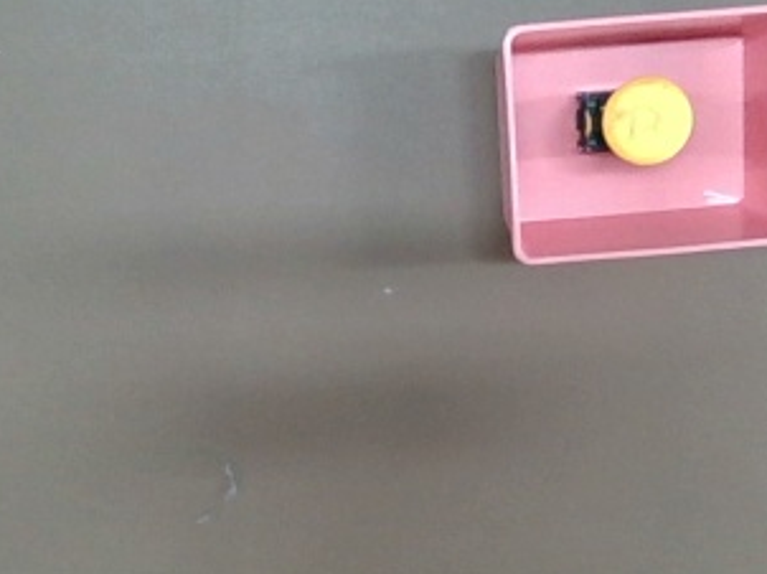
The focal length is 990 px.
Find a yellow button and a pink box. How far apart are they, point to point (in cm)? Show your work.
Yellow button: pixel (651, 113), depth: about 43.0 cm
Pink box: pixel (740, 189), depth: about 51.8 cm
Offset in the image plane: about 7.9 cm
Depth offset = 51.8 - 43.0 = 8.8 cm
Straight-line distance = sqrt(offset in the image plane^2 + depth offset^2) = sqrt(7.9^2 + 8.8^2) = 11.8 cm
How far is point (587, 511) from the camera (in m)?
0.56
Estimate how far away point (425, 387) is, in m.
0.54
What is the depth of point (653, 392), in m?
0.54
